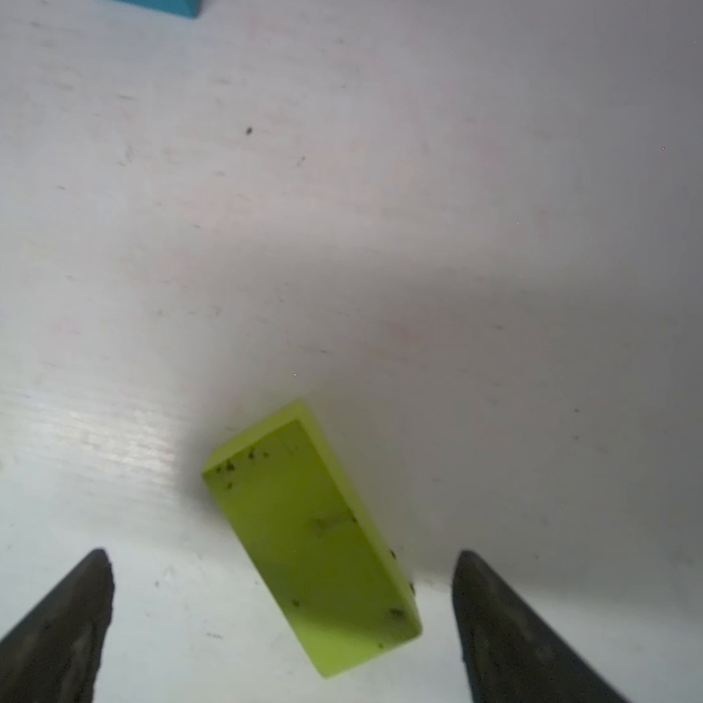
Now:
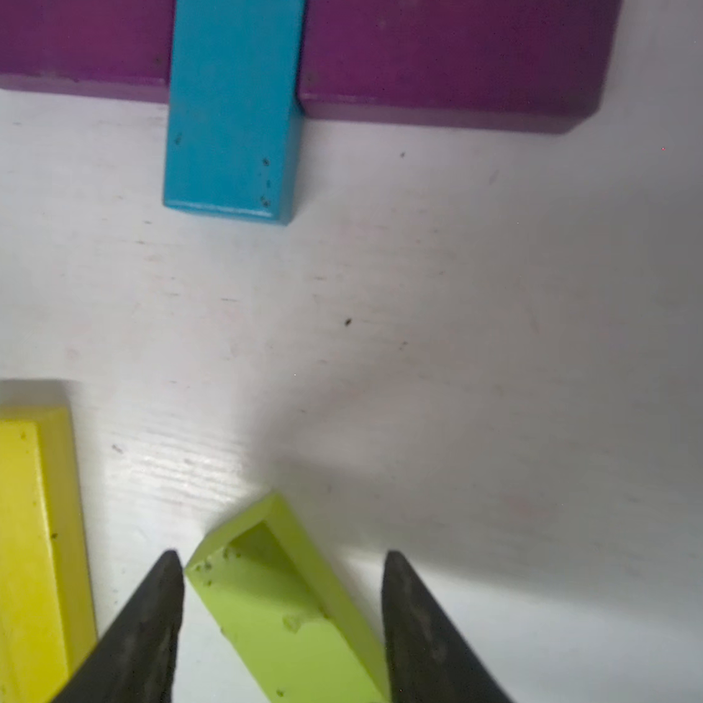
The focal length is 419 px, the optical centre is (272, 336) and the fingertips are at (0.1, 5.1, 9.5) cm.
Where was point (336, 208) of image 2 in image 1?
[246, 6]
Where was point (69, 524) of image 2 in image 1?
out of view
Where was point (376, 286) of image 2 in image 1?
[280, 96]
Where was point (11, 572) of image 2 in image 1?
out of view
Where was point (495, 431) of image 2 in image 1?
[381, 255]
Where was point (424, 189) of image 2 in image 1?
out of view
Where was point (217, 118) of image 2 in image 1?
out of view
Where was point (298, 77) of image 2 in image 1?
out of view
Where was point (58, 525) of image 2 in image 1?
out of view
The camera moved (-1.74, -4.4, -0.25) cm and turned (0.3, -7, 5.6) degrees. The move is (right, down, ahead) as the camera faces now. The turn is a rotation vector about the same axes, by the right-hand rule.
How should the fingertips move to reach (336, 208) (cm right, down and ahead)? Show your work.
Match in image 1: (246, 6)
Lens distortion: small
Without the rotation = (246, 6) rotated by (-0.3, 7, -5.6) degrees = (265, 13)
Parallax in y = 13 − 208 = -195 px
Pixels from centre = 13 − 336 = -323 px
Depth = (focal length × move down − pixels from centre × move ahead) / parallax = (419 × (-4.4) − (-323) × (-0.25)) / (-195) = (-1843.6 − 80.75) / (-195) = -1924.35 / (-195) = 9.9 cm
Right of the camera ≈ 1.5 cm
Down from the camera ≈ -2.8 cm
Offset = (right, down, depth) − fingertips = (1.5, -2.8, 9.9) − (0.1, 5.1, 9.5) = (1.4, -7.9, 0.4) cm
Would the fingertips close on that exact spot? no
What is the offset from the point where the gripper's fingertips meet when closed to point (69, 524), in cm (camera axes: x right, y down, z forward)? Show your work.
Match in image 1: out of view, so can't triangulate
Depth by eye ≈ 12.9 cm
Right of the camera ≈ -6.3 cm
Down from the camera ≈ 5.4 cm
Offset = (right, down, depth) − fingertips = (-6.3, 5.4, 12.9) − (0.1, 5.1, 9.5) = (-6.4, 0.3, 3.4) cm
Would the fingertips close on that exact spot? no
